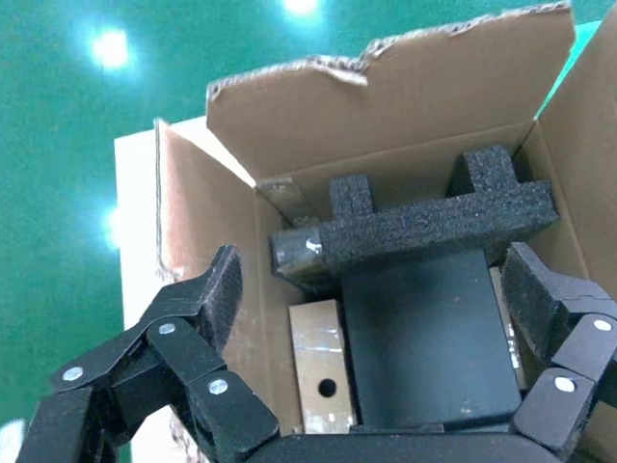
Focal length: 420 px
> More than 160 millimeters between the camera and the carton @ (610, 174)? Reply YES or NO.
YES
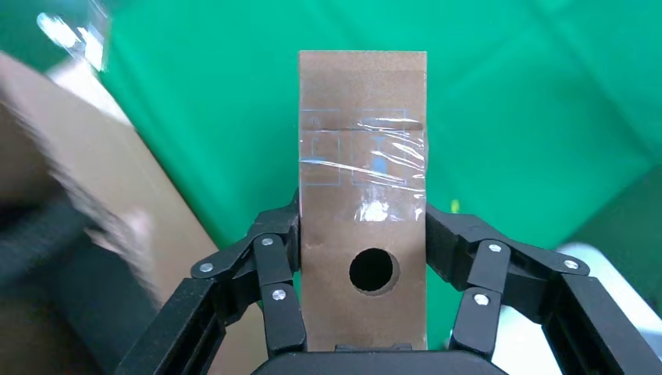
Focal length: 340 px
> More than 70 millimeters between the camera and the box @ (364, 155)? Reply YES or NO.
YES
